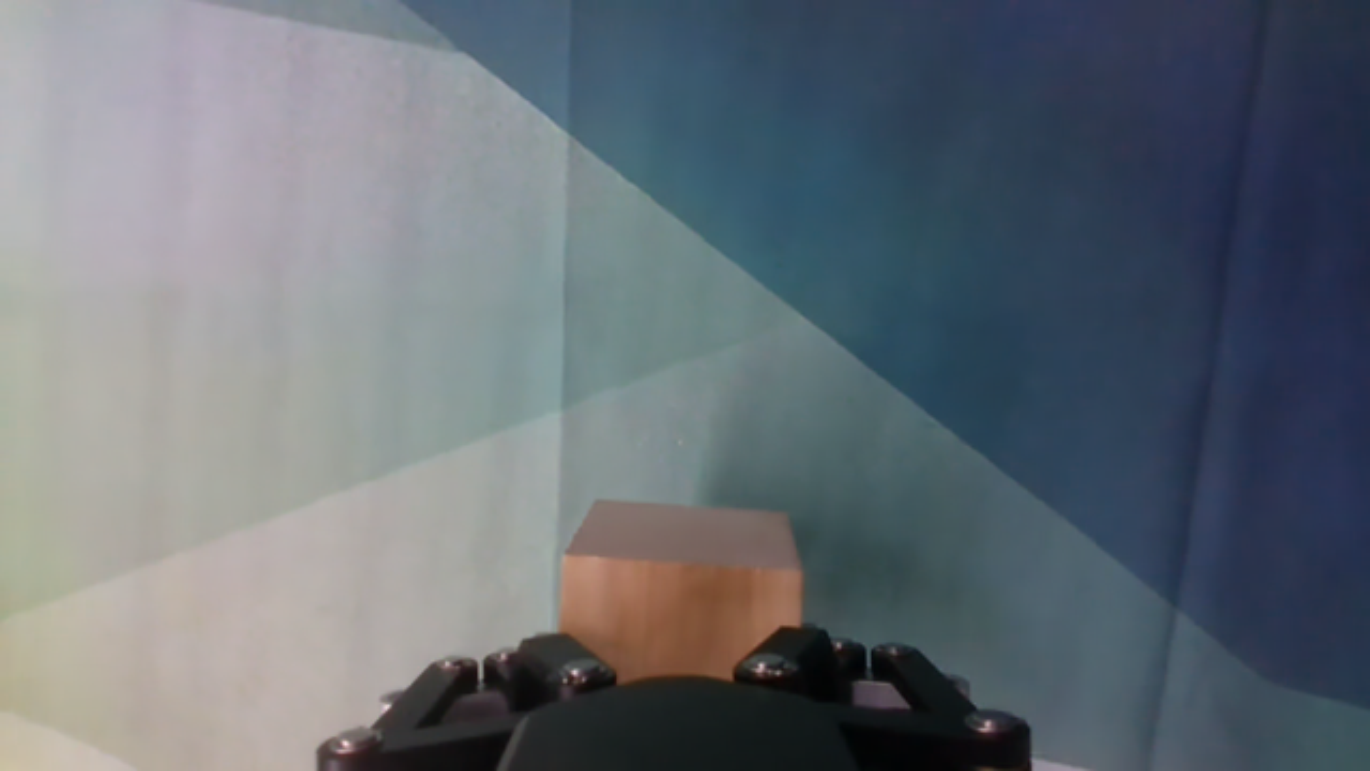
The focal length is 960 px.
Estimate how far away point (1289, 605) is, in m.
0.326
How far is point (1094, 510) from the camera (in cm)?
32.4
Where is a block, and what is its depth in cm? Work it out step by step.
Position in the image: (681, 575)
Edges: (560, 589), (802, 600)
Size in pixels = √((802 - 560)² + (600 - 589)²) = 242 px
Actual size ≈ 4.3 cm
Depth = focal length · actual size / size in pixels = 960 · 4.3 / 242 = 17.1 cm
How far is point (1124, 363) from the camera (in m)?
0.315
